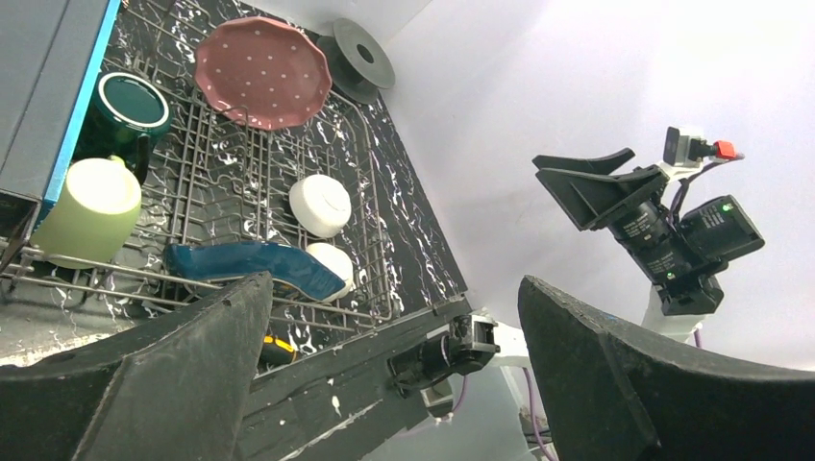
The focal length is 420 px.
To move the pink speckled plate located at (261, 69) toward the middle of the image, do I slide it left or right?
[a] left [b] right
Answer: [b] right
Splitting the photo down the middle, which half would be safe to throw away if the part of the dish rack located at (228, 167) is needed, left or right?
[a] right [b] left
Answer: [a] right
